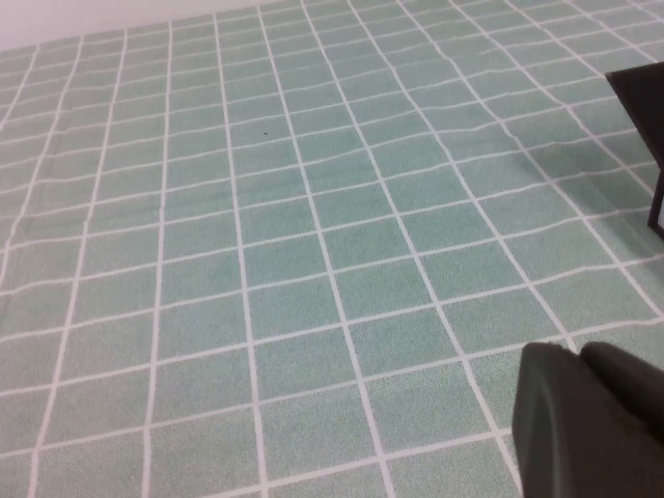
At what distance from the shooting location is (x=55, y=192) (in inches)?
17.21

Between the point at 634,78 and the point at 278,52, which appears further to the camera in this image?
the point at 278,52

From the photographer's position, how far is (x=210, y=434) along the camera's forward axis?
0.886 ft

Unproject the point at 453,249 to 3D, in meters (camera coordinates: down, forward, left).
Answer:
(-0.007, 0.345, -0.069)

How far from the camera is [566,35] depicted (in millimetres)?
538

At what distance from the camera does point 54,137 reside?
50.1cm

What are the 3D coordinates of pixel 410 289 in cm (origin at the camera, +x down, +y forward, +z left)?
(1.4, 32.5, -4.2)

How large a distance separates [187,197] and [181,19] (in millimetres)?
348

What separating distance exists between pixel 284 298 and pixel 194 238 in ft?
0.27

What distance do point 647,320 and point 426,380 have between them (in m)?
0.11

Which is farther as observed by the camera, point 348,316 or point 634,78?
point 634,78

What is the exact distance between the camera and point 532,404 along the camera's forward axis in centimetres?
9.7

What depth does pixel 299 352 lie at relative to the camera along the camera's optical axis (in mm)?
300

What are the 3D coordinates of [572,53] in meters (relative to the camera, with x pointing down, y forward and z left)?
(-0.169, 0.511, -0.196)

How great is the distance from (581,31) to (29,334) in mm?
486

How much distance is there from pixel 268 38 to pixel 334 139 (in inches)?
8.34

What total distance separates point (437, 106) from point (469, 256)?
17.4cm

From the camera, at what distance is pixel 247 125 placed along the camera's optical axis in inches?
19.04

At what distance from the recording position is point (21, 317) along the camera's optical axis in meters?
0.34

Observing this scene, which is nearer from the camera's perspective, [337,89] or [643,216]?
[643,216]

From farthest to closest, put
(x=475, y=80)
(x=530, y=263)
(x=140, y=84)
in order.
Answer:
(x=140, y=84) > (x=475, y=80) > (x=530, y=263)

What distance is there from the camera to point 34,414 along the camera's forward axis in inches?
11.40

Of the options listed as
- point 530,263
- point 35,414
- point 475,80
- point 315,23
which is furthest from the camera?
point 315,23
